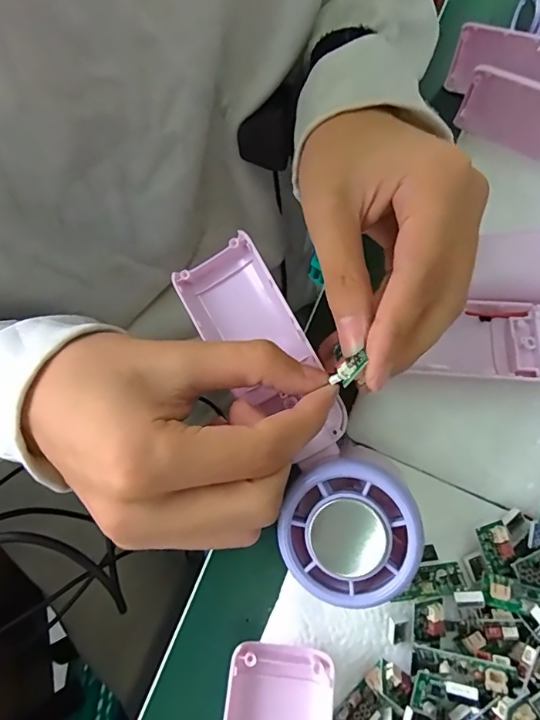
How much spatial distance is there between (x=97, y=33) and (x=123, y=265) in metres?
0.138

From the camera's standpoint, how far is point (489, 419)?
0.256 meters

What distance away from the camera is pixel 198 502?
0.163 m

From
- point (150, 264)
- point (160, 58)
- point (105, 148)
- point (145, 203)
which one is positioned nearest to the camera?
point (160, 58)

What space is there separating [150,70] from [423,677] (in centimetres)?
29.8

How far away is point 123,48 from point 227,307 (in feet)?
0.397

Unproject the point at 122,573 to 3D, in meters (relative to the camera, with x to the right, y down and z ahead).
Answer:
(-0.149, 0.217, 0.474)

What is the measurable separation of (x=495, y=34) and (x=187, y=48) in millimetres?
224

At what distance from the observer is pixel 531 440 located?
9.99 inches

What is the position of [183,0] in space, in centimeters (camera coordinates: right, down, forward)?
(-3.7, -15.7, 20.4)

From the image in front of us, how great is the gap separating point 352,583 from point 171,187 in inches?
9.07

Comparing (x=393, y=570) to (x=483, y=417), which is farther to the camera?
(x=483, y=417)

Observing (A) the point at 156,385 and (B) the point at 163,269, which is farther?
(B) the point at 163,269

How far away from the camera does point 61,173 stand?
0.785 ft

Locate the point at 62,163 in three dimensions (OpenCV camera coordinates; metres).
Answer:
(-0.104, -0.098, 0.234)

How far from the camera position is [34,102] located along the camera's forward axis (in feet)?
0.648

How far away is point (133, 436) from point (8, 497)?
332mm

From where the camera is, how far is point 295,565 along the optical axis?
0.185 metres

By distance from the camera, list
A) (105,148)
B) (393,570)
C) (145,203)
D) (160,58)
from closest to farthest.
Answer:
1. (393,570)
2. (160,58)
3. (105,148)
4. (145,203)

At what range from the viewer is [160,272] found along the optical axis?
12.88 inches

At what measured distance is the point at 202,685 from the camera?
0.732ft

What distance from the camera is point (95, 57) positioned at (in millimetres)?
201

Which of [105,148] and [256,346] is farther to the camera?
[105,148]
